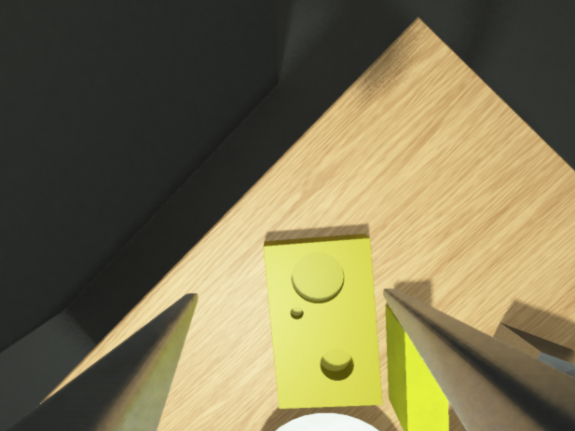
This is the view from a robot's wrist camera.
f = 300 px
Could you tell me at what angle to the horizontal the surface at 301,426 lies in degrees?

29

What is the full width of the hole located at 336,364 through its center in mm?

36

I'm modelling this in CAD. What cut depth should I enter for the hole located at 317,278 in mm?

6

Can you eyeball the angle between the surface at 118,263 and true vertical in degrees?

90

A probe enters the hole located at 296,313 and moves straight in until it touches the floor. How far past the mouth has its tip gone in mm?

9

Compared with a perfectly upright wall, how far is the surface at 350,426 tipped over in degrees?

61

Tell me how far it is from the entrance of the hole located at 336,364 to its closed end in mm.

15

